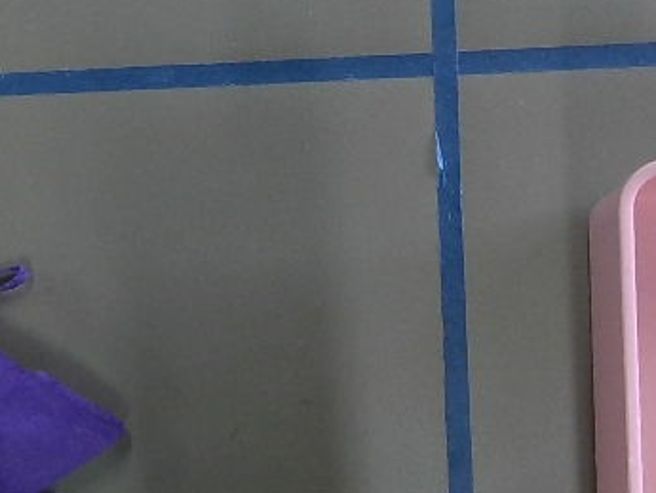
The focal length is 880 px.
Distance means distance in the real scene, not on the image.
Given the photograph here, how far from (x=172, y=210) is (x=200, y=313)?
0.148 feet

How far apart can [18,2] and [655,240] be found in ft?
0.946

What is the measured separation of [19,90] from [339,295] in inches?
6.46

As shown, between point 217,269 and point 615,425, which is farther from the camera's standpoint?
point 217,269

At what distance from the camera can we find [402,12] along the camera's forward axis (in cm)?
36.2

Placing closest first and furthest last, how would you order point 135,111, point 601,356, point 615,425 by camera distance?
1. point 615,425
2. point 601,356
3. point 135,111

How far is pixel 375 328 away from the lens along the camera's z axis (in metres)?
0.370

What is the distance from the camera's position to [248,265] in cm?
37.5

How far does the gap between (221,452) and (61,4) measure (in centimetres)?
20.3

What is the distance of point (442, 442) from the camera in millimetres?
370

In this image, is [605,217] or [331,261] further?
[331,261]

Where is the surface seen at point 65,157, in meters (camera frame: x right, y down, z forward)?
(-0.113, -0.039, 0.381)

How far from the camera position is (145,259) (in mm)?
380

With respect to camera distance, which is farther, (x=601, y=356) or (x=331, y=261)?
(x=331, y=261)

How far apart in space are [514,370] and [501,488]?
0.160 feet

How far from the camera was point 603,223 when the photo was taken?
0.326 m

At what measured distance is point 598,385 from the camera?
0.344m

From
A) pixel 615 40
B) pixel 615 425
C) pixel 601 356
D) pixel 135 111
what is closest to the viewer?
pixel 615 425

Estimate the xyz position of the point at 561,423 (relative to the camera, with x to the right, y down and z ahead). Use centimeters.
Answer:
(9.6, 7.2, 36.4)

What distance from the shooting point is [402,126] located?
0.365 metres

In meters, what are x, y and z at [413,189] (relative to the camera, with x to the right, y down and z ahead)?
(0.036, -0.024, 0.366)

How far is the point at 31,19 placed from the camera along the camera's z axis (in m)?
0.380

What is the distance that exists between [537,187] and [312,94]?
10.2 cm
